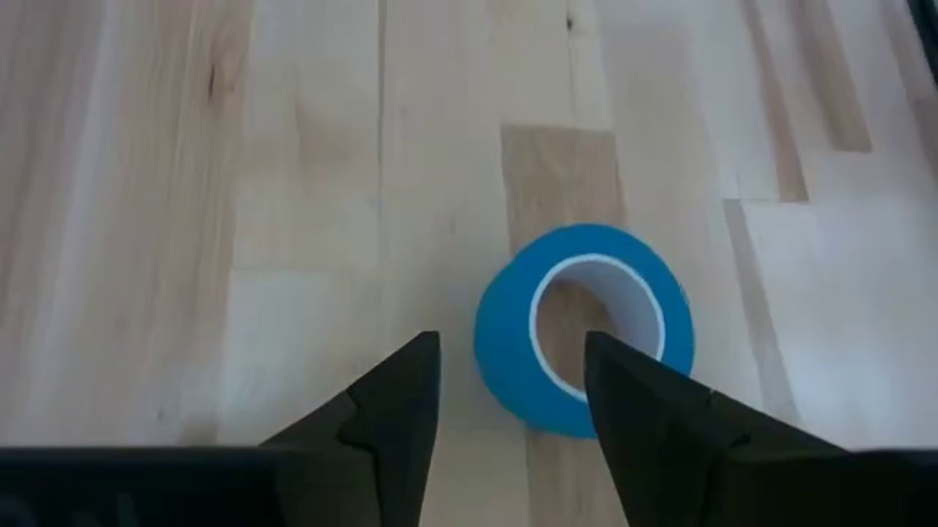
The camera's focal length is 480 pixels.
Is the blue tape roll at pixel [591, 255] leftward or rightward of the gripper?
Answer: Right
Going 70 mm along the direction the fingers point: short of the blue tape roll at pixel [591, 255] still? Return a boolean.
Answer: False
